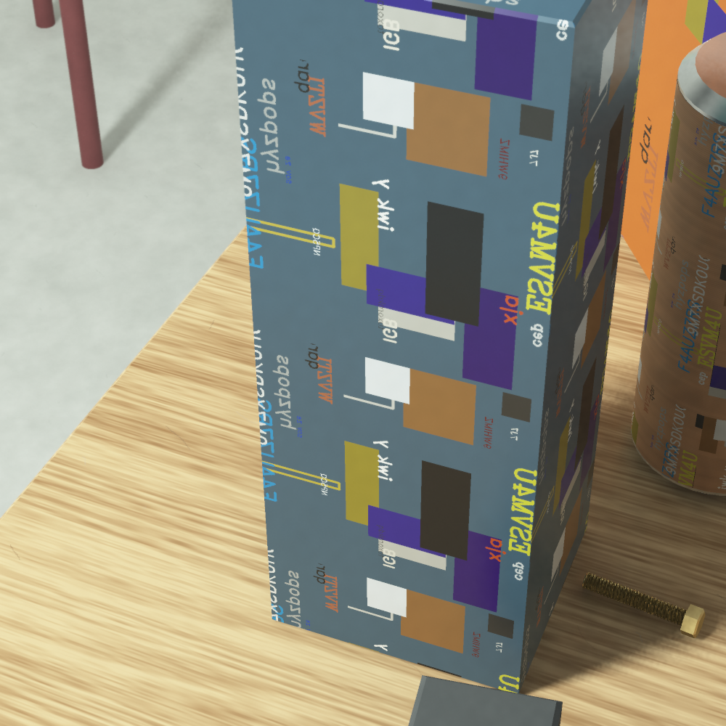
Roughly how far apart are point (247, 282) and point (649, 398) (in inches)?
6.27

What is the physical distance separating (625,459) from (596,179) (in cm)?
16.1

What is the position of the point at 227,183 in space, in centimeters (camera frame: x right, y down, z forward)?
(-17.0, -22.6, 208.5)

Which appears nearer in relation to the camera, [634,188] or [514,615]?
[514,615]

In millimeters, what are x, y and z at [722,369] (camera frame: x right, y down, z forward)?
(101, 2, 464)

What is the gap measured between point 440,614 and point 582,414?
0.064 m

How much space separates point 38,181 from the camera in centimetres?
209.0

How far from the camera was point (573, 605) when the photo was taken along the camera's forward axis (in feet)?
1.535

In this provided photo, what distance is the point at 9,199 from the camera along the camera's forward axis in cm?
206.2

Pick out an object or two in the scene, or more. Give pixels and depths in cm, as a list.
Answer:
- bolt (648, 604): 46.1 cm

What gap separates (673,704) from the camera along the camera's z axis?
44.1cm

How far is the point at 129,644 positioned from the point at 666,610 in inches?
5.85

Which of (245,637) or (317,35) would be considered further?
(245,637)

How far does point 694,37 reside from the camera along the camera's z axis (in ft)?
1.667

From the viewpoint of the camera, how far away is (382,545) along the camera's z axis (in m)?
0.426

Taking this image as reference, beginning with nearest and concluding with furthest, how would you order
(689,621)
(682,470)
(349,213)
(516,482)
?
(349,213) → (516,482) → (689,621) → (682,470)

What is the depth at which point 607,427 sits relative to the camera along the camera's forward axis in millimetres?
524

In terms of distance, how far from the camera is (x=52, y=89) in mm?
2259
